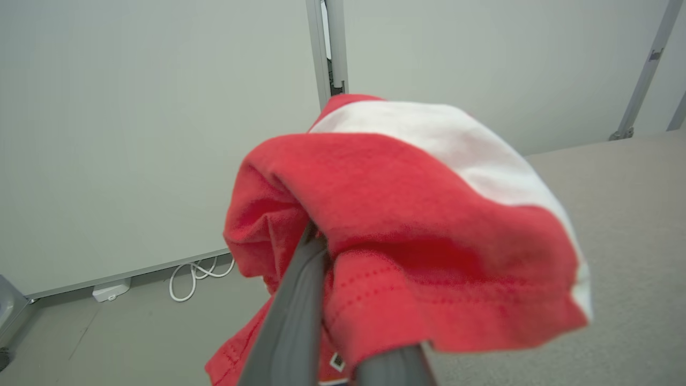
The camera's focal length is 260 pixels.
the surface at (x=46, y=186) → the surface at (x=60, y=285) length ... 13.3 inches
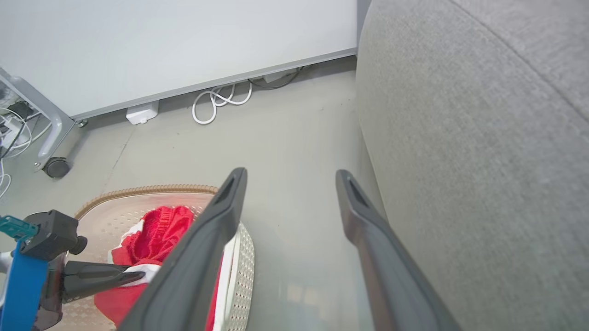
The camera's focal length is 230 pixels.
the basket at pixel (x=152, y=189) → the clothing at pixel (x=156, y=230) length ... 2.5 inches
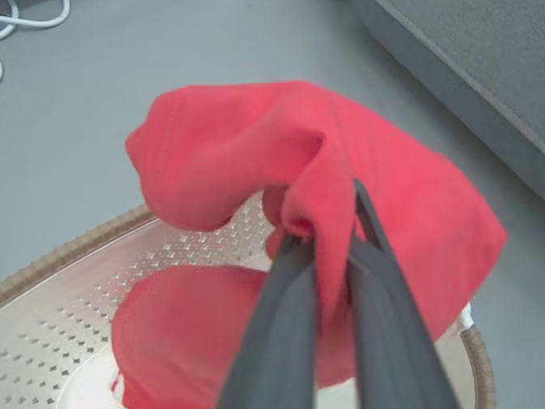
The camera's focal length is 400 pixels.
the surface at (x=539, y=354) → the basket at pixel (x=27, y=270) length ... 17.4 inches
